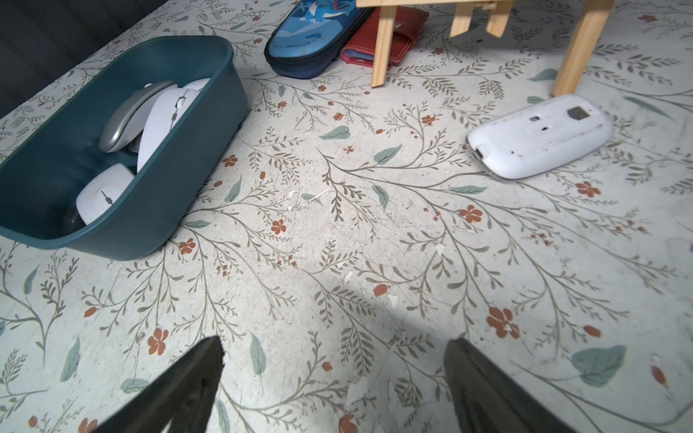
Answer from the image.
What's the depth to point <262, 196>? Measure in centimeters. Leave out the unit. 24.1
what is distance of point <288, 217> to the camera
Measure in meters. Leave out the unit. 0.225
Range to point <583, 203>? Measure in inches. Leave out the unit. 7.3
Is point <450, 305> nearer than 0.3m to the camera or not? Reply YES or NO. YES
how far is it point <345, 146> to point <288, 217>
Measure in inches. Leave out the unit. 3.6
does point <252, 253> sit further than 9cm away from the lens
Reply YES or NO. YES
